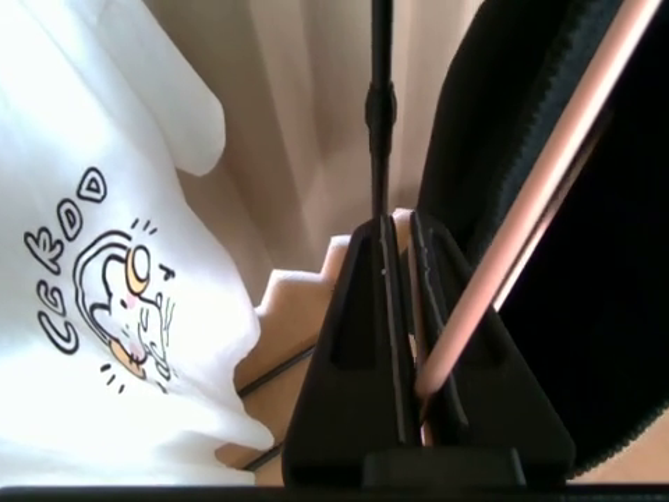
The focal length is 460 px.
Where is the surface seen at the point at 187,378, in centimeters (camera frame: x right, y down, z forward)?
(-18.8, 16.4, 60.1)

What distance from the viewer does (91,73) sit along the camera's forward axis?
15.56 inches

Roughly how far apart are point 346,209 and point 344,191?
0.226 feet

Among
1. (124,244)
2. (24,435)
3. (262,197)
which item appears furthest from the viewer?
(262,197)

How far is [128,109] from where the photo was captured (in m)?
0.44

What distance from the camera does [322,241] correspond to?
1.16 meters

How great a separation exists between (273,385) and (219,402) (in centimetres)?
46.5

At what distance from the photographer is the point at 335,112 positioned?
33.29 inches

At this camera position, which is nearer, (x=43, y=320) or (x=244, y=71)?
(x=43, y=320)

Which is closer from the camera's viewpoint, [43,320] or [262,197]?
[43,320]

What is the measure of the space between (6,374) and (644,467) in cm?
123.0

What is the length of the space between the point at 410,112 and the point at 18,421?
80.1cm

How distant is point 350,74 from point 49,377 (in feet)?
2.09

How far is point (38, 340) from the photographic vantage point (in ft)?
1.19

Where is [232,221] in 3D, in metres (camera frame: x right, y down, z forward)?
(-0.207, -0.062, 0.954)

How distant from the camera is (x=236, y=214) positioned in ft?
3.10

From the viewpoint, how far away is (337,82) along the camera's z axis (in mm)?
797

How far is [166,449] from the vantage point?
1.764 ft

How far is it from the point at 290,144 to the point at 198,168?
0.999 feet

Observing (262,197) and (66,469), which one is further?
(262,197)

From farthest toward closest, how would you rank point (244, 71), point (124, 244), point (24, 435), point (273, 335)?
point (273, 335)
point (244, 71)
point (124, 244)
point (24, 435)

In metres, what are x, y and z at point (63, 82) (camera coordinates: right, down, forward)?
(-0.211, -0.132, 0.371)

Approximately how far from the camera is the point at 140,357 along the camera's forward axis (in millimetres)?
480
